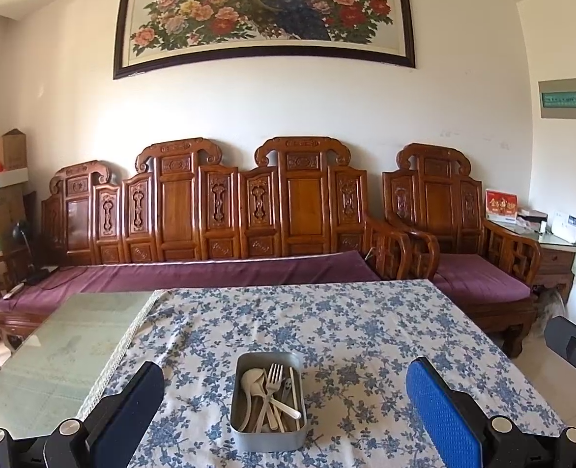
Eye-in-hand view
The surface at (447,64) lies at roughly 1.56m from the camera.
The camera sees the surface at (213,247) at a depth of 1.65m.
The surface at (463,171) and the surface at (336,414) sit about 1.75m from each other.
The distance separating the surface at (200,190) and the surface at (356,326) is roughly 1.20m.
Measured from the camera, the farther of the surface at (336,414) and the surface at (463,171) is the surface at (463,171).
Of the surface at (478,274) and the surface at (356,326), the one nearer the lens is the surface at (356,326).
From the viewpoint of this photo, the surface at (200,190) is 1.63m away.
